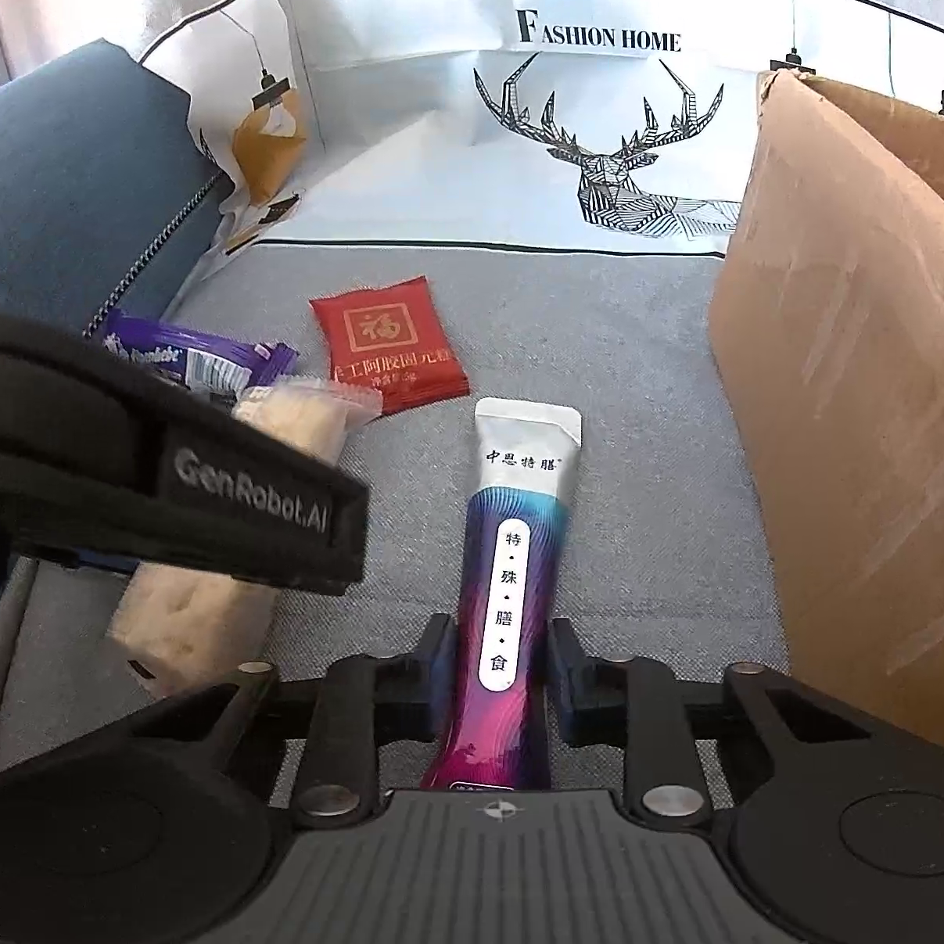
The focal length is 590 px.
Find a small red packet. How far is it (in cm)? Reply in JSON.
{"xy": [388, 342], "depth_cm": 22.9}
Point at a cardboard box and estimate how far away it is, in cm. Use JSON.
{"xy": [922, 310], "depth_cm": 9.5}
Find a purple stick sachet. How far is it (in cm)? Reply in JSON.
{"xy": [205, 363], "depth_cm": 21.6}
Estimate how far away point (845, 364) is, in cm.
13.3
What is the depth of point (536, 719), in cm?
12.7
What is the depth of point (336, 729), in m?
0.071
